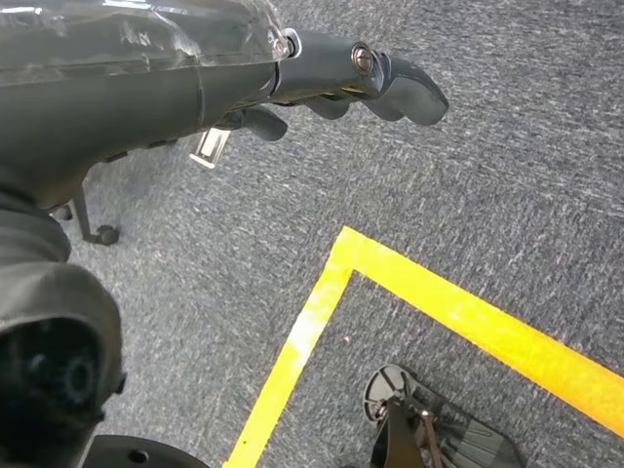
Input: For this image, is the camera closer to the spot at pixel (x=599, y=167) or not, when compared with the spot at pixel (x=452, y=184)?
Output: yes
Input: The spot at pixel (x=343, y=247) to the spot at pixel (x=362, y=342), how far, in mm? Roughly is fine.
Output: 161 mm
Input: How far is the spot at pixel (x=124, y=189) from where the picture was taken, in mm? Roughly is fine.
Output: 1241 mm
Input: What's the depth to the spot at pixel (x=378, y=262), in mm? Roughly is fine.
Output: 667 mm
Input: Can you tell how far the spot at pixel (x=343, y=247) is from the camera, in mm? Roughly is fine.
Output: 715 mm
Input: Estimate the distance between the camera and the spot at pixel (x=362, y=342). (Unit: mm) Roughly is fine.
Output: 658 mm
